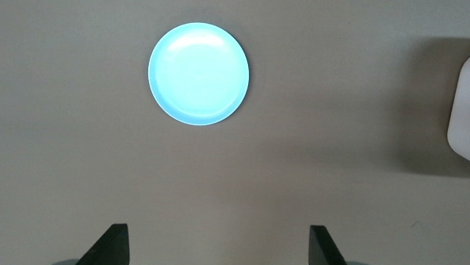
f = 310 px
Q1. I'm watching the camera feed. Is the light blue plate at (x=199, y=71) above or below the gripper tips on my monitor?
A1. Above.

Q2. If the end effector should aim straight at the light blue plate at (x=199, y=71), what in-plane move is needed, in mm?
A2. 62 mm to the left, 129 mm up.

